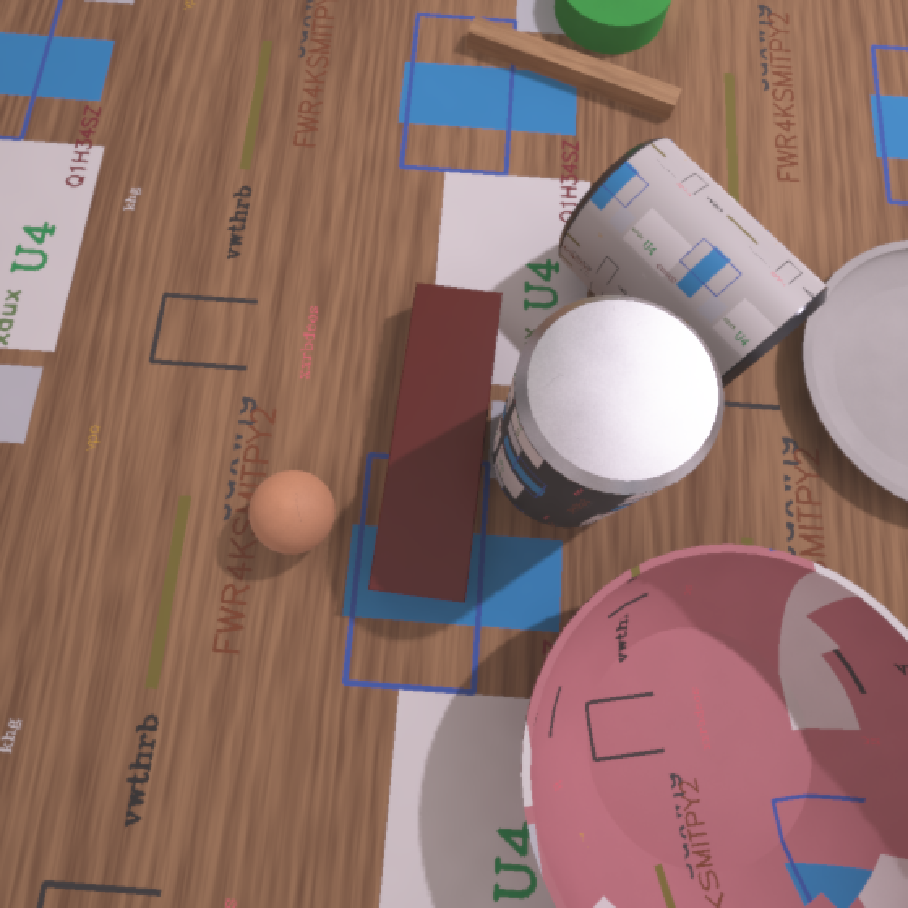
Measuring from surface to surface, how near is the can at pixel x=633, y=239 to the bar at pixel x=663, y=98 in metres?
0.068 m
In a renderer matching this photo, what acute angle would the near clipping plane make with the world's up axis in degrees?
77 degrees
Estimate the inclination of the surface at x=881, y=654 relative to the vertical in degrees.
24 degrees
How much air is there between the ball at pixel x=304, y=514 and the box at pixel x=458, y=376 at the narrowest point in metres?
0.022 m
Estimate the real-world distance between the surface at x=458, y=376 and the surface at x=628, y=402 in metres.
0.111 m
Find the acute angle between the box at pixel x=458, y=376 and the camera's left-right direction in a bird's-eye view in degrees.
83 degrees
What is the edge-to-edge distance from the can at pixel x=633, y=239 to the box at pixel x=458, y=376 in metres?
0.036 m
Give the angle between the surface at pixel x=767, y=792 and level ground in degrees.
0 degrees
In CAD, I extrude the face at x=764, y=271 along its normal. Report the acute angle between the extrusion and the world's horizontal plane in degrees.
88 degrees
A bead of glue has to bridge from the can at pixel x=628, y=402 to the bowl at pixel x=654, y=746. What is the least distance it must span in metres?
0.024 m
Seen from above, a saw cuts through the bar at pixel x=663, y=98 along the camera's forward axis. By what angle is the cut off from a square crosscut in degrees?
23 degrees
